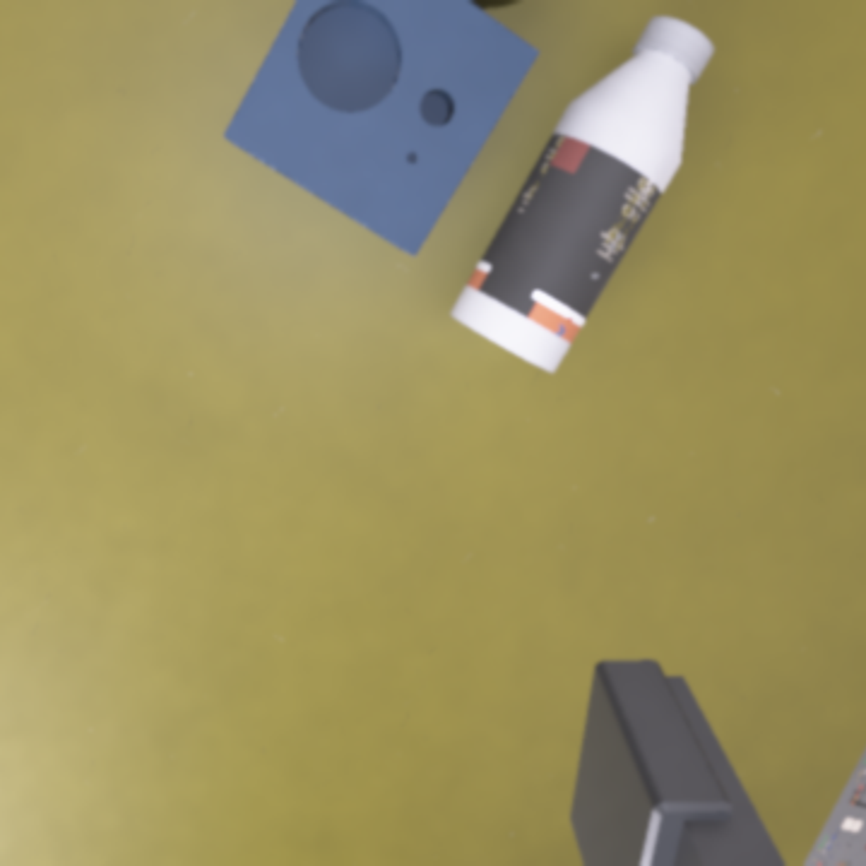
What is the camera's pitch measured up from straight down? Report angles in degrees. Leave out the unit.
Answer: 18
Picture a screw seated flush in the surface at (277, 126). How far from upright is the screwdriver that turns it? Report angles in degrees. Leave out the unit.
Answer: 0
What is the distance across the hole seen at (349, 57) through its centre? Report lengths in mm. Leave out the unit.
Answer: 41
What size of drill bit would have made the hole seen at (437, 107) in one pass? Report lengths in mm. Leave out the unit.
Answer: 14
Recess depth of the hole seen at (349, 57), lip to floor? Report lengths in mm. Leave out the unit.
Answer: 13
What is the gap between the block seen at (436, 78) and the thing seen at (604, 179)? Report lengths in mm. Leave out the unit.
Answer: 27
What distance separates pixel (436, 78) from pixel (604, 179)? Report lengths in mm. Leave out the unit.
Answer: 80
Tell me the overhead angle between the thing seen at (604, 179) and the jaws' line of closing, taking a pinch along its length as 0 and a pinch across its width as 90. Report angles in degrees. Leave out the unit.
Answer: 62
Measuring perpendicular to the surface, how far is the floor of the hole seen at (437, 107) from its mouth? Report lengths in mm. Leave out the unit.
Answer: 16
